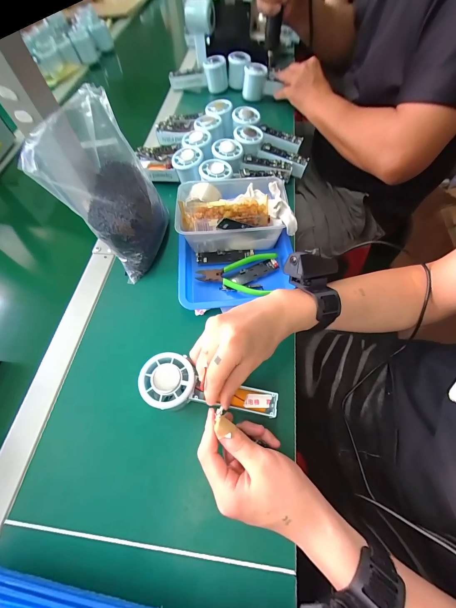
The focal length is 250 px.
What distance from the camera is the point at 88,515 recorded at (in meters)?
0.270

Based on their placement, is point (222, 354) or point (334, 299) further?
point (334, 299)

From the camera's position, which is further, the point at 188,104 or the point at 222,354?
the point at 188,104

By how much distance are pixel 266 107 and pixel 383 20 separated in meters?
0.268

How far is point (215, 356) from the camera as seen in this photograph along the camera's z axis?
0.773 feet

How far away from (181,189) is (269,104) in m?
0.456

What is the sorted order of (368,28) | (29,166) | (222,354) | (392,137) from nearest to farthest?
(222,354)
(29,166)
(392,137)
(368,28)

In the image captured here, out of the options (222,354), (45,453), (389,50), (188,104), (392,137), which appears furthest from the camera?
(188,104)

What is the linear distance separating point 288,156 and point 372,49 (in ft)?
0.993

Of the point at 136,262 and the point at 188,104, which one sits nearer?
the point at 136,262

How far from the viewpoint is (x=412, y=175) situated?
43.7 cm

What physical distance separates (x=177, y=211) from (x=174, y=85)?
1.792 ft

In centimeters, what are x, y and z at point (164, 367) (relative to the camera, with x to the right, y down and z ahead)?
(-6.9, 6.8, 27.2)

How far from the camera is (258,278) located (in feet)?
1.263

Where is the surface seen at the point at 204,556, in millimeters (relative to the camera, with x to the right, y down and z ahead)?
(-23, 246, 245)

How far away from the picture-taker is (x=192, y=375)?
274 millimetres

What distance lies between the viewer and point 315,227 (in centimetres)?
65.8

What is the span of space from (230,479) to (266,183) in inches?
15.74

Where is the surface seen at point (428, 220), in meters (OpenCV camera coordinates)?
(0.721, -0.300, 0.906)

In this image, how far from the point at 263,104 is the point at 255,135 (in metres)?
0.266

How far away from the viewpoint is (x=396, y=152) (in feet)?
1.358

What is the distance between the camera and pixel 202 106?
755mm

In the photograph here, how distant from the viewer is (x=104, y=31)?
0.813 meters
